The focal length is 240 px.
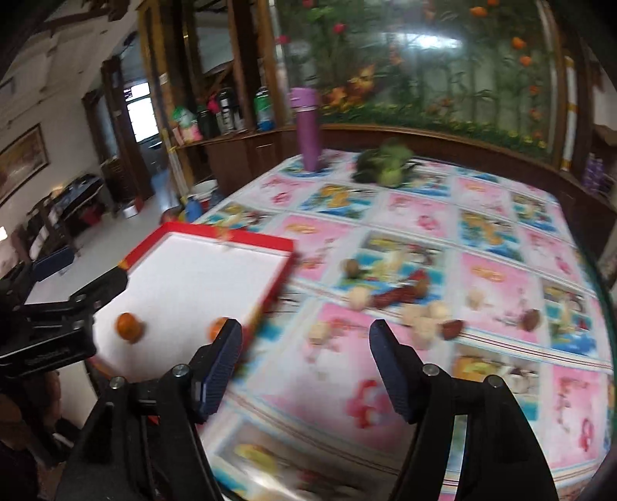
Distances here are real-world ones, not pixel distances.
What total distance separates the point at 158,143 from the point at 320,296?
475.2 centimetres

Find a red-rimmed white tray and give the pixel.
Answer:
[270, 244]

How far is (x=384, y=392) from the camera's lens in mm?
171

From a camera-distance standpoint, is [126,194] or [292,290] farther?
[126,194]

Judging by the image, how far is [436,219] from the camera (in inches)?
14.02

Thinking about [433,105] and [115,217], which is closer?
[433,105]

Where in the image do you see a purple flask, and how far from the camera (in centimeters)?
(307, 129), 51.3 centimeters

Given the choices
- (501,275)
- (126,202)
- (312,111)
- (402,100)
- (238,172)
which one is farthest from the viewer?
(126,202)

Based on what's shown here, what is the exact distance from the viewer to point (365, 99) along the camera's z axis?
3.646 ft

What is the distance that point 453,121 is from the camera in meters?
0.942

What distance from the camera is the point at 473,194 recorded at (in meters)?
0.413

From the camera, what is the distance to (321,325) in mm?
235

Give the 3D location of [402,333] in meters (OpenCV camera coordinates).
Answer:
(0.095, 0.072, 0.213)

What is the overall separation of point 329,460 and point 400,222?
1.115ft

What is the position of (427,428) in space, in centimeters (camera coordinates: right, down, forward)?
(3.3, 4.6, 4.7)

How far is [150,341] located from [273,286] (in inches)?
6.33

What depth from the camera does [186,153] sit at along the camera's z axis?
1.781 meters

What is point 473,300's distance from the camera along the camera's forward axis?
0.214 metres

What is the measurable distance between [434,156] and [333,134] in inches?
23.24
